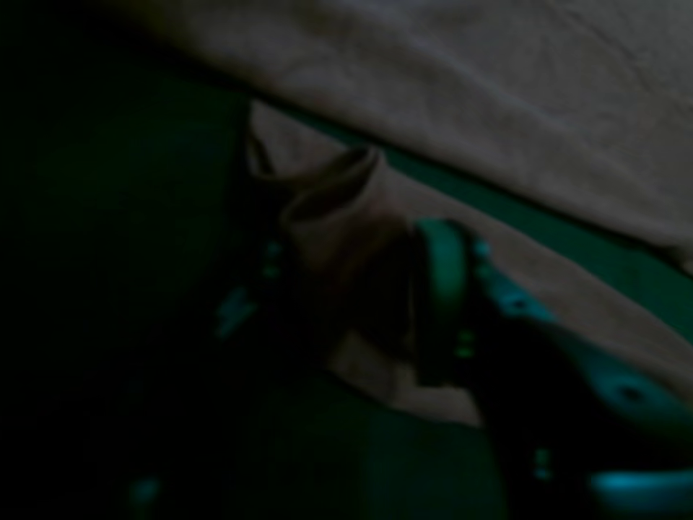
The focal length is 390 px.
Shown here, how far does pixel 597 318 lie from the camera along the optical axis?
160mm

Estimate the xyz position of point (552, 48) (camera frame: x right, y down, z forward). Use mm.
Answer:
(99, -101, 182)

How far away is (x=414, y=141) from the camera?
14.1 cm

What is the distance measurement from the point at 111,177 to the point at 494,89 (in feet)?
0.473

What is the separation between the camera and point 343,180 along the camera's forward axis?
106 millimetres

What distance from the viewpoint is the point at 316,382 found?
4.37 inches

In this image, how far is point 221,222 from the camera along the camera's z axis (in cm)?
10.9

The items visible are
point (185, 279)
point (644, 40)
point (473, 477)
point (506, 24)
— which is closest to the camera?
point (185, 279)

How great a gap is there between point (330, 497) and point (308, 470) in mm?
12

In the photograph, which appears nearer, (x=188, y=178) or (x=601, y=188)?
(x=188, y=178)

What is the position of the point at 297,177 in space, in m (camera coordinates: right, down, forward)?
(-0.014, -0.023, 0.111)

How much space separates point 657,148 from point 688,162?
36 mm

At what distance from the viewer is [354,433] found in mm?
119

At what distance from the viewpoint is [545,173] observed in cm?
17.1

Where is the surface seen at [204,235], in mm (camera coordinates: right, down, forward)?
(-38, -6, 106)

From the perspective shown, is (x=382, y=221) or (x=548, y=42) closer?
(x=382, y=221)

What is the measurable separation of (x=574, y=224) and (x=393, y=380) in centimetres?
12.4

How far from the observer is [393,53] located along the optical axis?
5.50 inches

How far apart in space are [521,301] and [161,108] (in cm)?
10.1

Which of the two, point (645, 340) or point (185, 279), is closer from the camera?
point (185, 279)

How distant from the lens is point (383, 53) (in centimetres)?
13.8

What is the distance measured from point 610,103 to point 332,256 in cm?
19.0

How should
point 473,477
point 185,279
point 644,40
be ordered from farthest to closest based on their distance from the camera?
point 644,40
point 473,477
point 185,279
